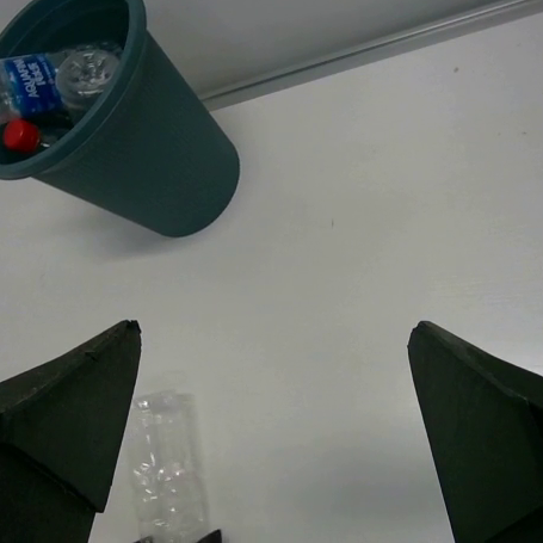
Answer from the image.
Input: Moving forward 50cm along where it's aimed, does the hand stay short of the dark teal bin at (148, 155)? Yes or no?
Output: no
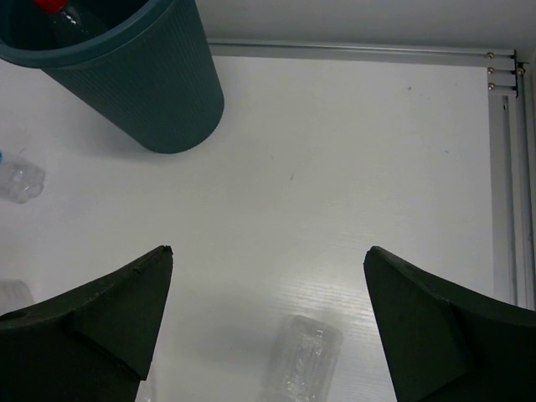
Input: Moving forward 10cm along where it's aimed, does the hand stay short of the red-capped bottle? Yes or no?
Output: yes
